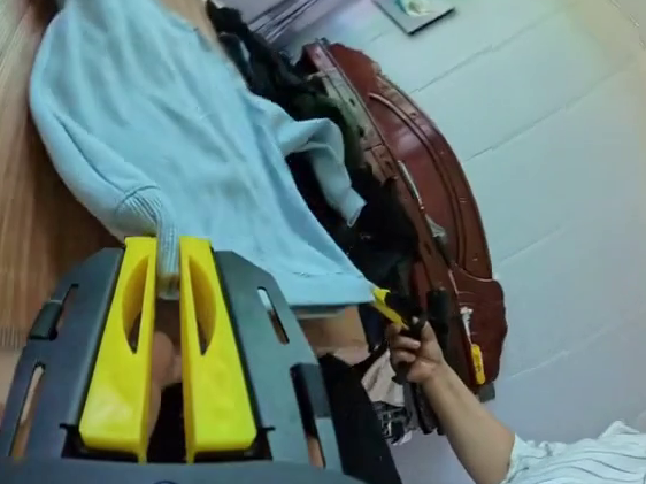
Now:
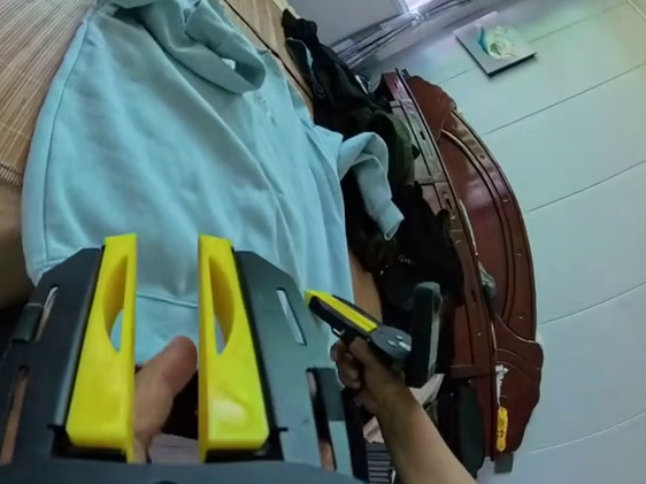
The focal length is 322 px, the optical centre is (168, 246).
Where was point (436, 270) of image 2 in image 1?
[397, 240]
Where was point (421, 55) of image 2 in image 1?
[338, 22]
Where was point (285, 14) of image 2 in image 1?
[209, 5]
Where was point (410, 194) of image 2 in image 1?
[364, 177]
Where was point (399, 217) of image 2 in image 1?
[360, 204]
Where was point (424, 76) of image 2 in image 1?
[344, 42]
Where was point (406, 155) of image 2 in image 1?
[355, 138]
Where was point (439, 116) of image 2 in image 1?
[366, 80]
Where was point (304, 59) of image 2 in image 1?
[239, 53]
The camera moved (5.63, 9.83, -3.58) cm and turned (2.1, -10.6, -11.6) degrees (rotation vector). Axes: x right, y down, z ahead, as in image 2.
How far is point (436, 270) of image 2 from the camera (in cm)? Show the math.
Same point in image 1: (397, 240)
Lens distortion: too large to triangulate
Depth ≈ 76.5 cm
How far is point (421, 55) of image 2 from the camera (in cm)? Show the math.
Same point in image 1: (338, 22)
Lens distortion: too large to triangulate
Depth ≈ 163.9 cm
